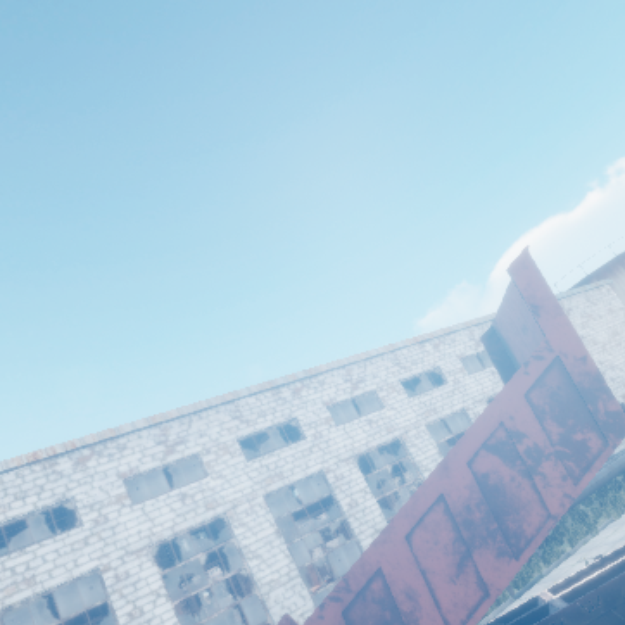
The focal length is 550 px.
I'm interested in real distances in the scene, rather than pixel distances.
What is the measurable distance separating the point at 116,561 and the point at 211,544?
20.2 meters

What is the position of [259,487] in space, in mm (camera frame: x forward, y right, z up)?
(21293, -1998, -7009)

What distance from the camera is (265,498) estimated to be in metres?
21.3

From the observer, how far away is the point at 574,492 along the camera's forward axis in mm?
6094

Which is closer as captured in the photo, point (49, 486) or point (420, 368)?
point (49, 486)

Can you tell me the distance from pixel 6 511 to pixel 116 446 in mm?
3890

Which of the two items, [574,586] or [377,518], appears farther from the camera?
[377,518]

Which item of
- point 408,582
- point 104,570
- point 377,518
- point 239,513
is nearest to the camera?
point 408,582

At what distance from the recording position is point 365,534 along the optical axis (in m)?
21.7

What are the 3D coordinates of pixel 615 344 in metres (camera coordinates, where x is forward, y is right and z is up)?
(35.82, 20.61, -2.36)

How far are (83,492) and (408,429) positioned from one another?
14.0 metres

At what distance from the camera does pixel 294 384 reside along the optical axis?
2466 centimetres

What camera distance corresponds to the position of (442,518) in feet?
20.6

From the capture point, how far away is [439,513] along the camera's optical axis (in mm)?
6311

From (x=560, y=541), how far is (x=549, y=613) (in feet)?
47.6

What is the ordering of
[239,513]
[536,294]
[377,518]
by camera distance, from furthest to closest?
1. [377,518]
2. [239,513]
3. [536,294]

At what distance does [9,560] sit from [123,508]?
3.53 meters

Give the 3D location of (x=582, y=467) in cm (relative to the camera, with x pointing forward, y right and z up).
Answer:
(621, 324, -188)

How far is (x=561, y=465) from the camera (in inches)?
245

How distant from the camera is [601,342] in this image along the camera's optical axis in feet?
116

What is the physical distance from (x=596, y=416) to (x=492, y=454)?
4.38ft

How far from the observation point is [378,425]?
82.1 ft

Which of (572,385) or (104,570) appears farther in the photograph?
(104,570)
